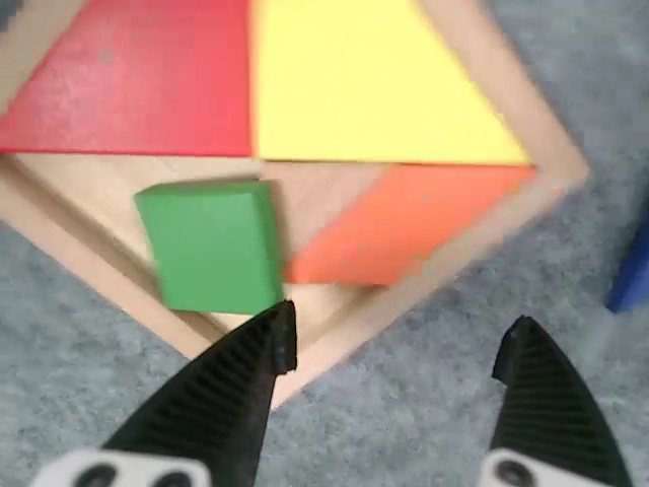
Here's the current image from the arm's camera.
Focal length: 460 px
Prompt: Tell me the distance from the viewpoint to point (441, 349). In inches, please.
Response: Approximately 6.2 in.

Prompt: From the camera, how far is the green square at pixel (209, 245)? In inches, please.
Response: Approximately 5.0 in.

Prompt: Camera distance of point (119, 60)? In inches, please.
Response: Approximately 4.4 in.

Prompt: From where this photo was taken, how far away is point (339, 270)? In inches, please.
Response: Approximately 5.4 in.

